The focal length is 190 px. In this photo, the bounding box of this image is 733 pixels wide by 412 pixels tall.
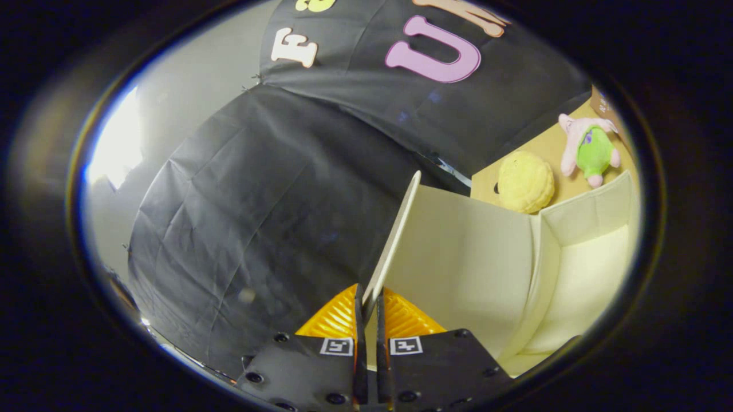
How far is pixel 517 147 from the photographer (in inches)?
21.65

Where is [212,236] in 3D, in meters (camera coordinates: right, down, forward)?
(-0.595, 0.098, 0.515)

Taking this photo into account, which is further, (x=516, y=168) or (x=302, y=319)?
(x=302, y=319)

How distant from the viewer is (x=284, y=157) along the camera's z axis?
667 millimetres

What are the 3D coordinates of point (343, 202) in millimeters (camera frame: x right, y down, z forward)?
(-96, -42, 657)

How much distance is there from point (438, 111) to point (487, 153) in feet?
0.961

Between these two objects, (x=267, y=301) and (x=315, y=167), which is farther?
(x=315, y=167)

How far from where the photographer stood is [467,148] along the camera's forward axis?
69.9 centimetres

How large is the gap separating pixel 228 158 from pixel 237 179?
0.516ft

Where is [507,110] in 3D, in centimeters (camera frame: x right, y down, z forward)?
(50.8, -44.1, 45.0)

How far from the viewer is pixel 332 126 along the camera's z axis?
0.758m

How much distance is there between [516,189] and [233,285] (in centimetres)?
91.7

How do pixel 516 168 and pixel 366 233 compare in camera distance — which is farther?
pixel 366 233

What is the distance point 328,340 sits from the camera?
0.220ft

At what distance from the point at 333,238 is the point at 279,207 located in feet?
0.757

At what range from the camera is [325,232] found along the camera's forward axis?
2.011 ft

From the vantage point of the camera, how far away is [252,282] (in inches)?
19.87

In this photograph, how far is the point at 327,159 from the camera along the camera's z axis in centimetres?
68.9

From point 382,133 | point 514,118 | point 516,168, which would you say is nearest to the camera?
point 516,168

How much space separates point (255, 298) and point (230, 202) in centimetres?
41.1

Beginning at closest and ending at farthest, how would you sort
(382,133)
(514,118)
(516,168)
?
(516,168)
(514,118)
(382,133)

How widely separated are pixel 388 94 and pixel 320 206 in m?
0.608

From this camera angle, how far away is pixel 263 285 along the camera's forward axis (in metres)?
0.513
